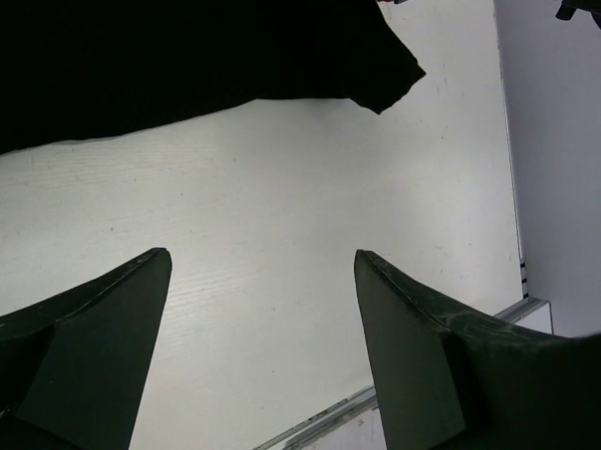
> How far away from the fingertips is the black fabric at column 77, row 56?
257 mm.
